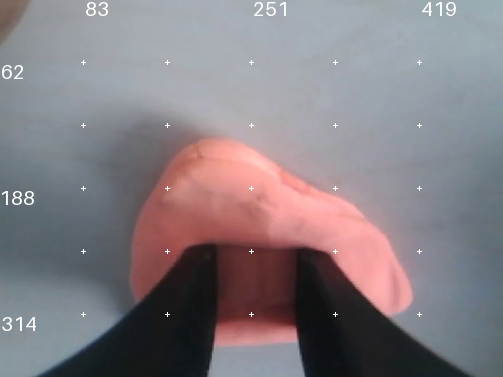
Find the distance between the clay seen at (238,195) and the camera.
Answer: 10.5 centimetres
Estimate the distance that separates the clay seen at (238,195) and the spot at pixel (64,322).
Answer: 6.7 centimetres
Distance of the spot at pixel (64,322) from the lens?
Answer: 13.4 centimetres
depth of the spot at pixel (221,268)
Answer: 11.5 centimetres
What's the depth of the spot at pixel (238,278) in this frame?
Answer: 11.5 centimetres
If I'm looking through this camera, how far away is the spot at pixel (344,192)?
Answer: 11.7 centimetres
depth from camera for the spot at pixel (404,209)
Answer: 11.8 centimetres
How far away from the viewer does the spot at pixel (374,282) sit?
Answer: 11.5 centimetres
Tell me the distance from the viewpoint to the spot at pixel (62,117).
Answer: 11.2 centimetres
